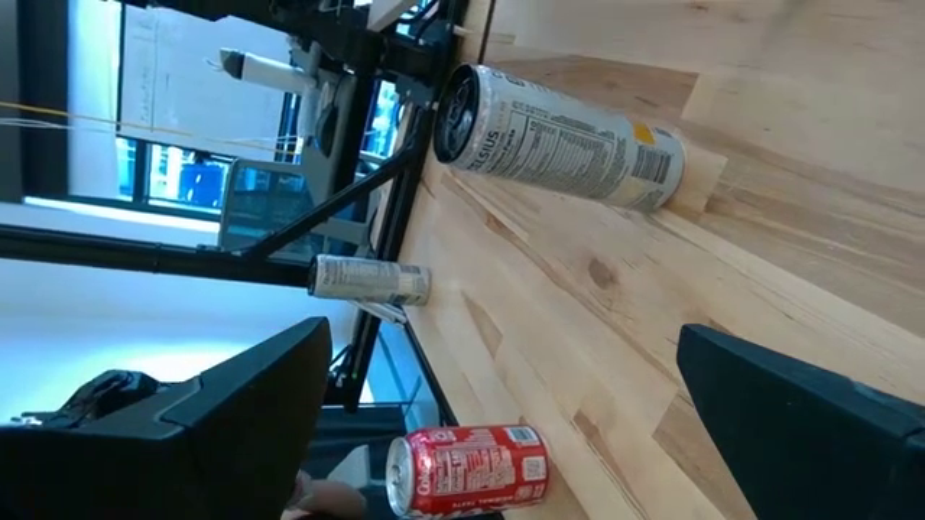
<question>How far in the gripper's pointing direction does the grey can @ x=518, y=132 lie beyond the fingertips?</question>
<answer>0.161 m</answer>
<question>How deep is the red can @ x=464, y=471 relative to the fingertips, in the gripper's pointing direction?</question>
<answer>0.174 m</answer>
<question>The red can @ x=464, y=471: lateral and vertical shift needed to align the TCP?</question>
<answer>left 0.015 m, down 0.213 m</answer>
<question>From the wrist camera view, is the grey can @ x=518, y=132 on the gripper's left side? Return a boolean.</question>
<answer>false</answer>
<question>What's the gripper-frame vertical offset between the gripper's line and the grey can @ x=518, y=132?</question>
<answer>up 0.033 m</answer>
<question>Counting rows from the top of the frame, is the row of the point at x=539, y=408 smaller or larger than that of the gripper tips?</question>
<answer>larger</answer>
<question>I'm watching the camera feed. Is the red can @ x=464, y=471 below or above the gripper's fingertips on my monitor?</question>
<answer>below</answer>
